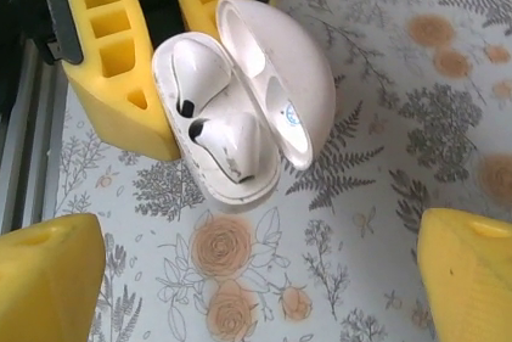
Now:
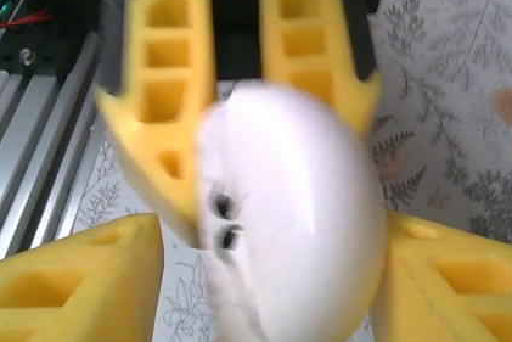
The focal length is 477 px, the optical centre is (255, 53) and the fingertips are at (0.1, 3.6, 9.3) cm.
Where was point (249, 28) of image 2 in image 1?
[165, 3]
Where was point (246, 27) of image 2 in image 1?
[162, 4]
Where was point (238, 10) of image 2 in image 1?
out of view
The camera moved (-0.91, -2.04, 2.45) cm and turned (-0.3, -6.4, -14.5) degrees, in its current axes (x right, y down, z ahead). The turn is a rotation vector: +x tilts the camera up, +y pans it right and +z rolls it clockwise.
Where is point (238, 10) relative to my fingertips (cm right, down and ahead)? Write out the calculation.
In image 1: out of view, so can't triangulate
Depth by eye ≈ 15.5 cm
Right of the camera = (x - centre x) · depth / focal length = (238 - 255) · 15.5 / 477 = -0.6 cm
Down from the camera = (y - centre y) · depth / focal length = (10 - 53) · 15.5 / 477 = -1.4 cm
From the fingertips = (right, down, depth) - fingertips = (-0.6, -1.4, 15.5) - (0.1, 3.6, 9.3) = (-0.7, -5.0, 6.2) cm
Would closing now pinch that exact spot? no
